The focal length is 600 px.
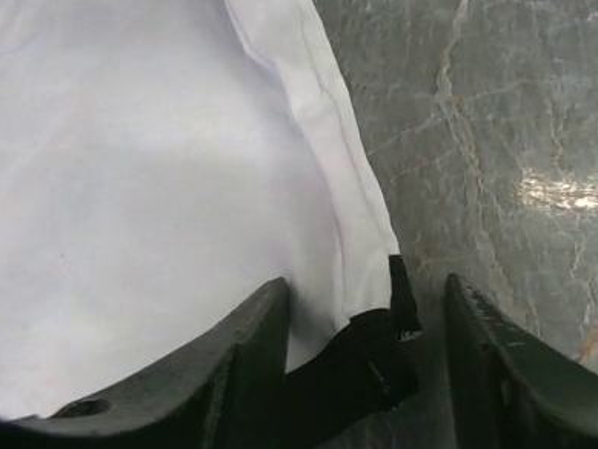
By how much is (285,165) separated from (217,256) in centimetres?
3.0

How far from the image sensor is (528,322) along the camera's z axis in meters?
0.143

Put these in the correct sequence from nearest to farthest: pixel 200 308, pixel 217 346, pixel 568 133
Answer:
pixel 217 346 < pixel 568 133 < pixel 200 308

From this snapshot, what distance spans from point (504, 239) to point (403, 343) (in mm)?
37

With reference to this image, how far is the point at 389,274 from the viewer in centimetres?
14.5

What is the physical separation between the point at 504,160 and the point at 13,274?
14.0 centimetres

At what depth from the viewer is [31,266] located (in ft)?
0.590

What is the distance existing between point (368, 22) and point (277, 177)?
0.051m

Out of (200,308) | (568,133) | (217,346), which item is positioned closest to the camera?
(217,346)

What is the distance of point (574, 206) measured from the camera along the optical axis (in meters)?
0.142

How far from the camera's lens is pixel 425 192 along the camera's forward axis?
0.156 meters

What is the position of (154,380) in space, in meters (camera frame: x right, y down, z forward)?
(-0.021, 0.023, 0.090)

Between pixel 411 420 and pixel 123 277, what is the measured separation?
3.40 inches

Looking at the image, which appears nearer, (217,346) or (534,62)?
(217,346)

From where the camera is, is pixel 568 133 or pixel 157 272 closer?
pixel 568 133

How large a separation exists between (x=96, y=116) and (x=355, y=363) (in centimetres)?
10.3

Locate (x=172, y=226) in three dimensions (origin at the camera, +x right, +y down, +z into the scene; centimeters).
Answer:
(-3.4, 0.1, 17.0)

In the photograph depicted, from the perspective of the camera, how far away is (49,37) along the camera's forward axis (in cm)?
18.9

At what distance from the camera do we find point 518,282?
145 mm

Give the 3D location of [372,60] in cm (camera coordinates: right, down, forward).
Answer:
(2.1, -4.5, 16.6)

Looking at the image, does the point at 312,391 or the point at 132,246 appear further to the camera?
the point at 132,246

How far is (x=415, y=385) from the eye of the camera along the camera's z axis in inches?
5.86

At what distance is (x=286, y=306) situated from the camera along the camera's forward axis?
5.77 inches
